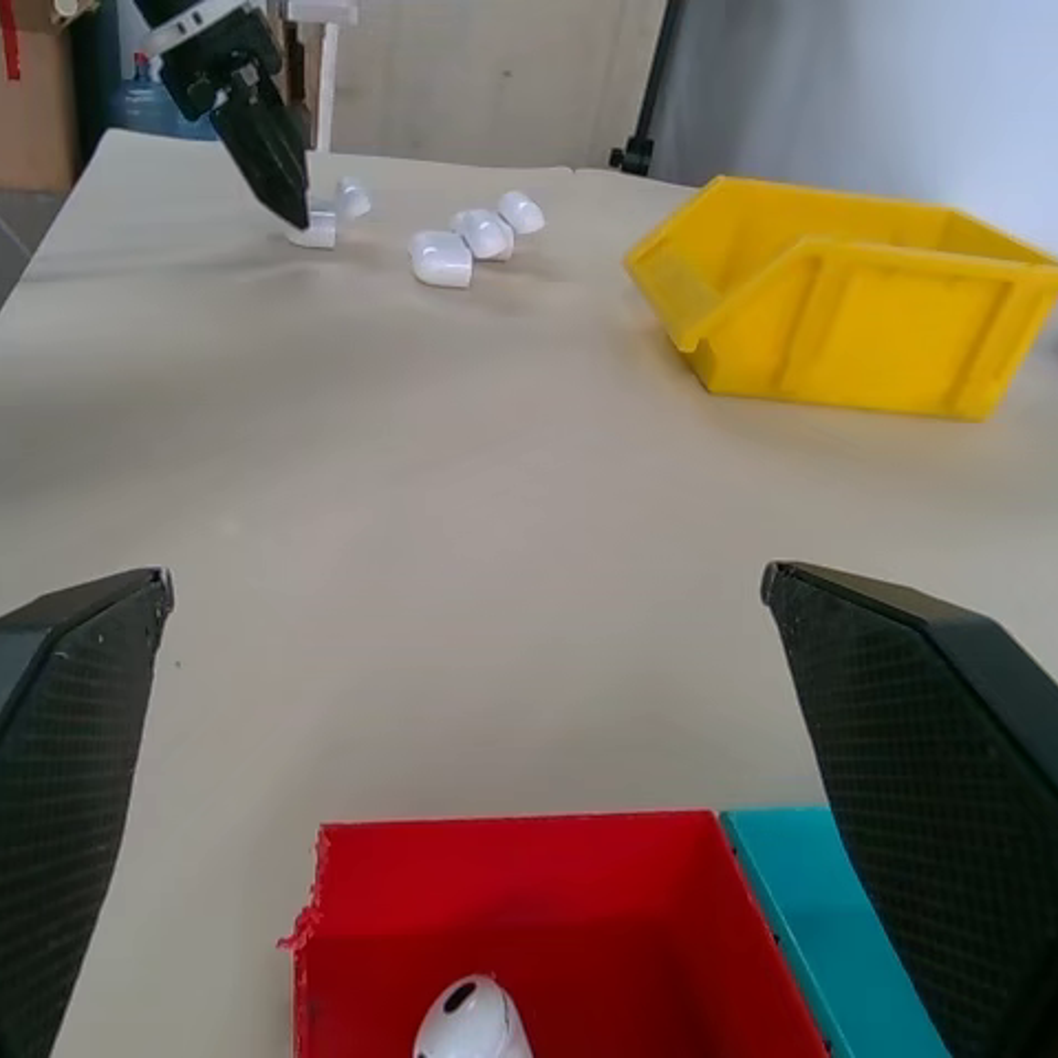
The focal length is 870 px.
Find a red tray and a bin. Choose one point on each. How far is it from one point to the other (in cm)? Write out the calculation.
Red tray: pixel (510, 926), depth ≈ 17.6 cm
Bin: pixel (862, 298), depth ≈ 40.1 cm
Gap across the image ≈ 26.3 cm
Depth gap = 40.1 − 17.6 = 22.5 cm
Straight-line distance = √(gap across the image² + depth gap²) = √(26.3² + 22.5²) = 34.6 cm
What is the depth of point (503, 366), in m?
0.42
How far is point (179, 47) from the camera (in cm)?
43.8
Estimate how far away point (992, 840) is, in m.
0.07
